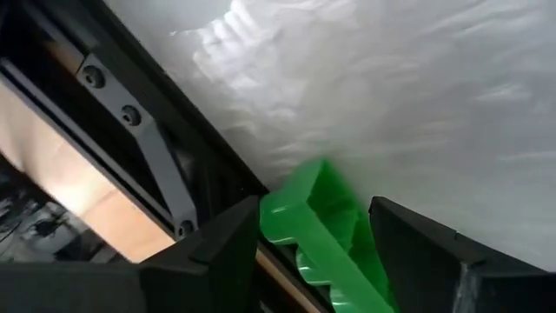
The green block at [323, 228] appears at a camera distance of 113 millimetres.
The distance separating the spot at pixel [325, 243] and the green block at [323, 228] is roughly 10 millimetres.
Relative to the camera, the spot at pixel [377, 205] sits at a depth of 94 millimetres.
The picture puts the spot at pixel [322, 250] at a depth of 121 millimetres.
The segment joining the spot at pixel [322, 250] and the spot at pixel [317, 265] has a length of 12 millimetres.
Comparing how far the spot at pixel [122, 136] and the spot at pixel [325, 243] are from the camera, the farther is the spot at pixel [122, 136].
The spot at pixel [317, 265] sits deeper in the scene than the spot at pixel [378, 22], by 33 millimetres.
The spot at pixel [422, 141] lies at roughly 116 millimetres from the camera.
